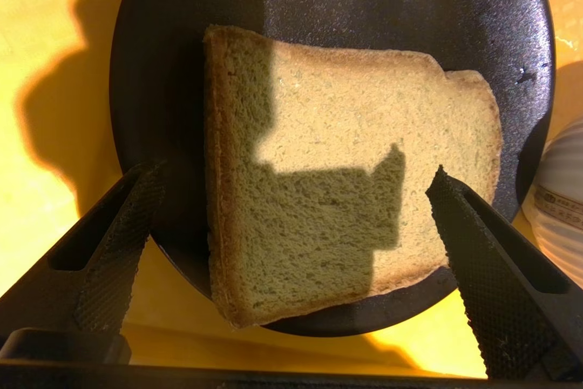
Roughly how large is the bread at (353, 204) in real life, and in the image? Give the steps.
Actual size ≈ 10.4 cm
Opposite edges: (352, 49), (355, 300)
Size in the image = √((355 − 352)² + (300 − 49)²) = 251 px
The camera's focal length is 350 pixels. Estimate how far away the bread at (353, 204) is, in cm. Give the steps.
Depth = focal length × actual size ÷ size in the image = 350 × 10.4 ÷ 251 = 14.5 cm
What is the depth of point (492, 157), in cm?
16.2
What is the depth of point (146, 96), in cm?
11.6
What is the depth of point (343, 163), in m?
0.14
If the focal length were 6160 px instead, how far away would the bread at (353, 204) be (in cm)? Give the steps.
Depth = focal length × actual size ÷ size in the image = 6160 × 10.4 ÷ 251 = 255.2 cm
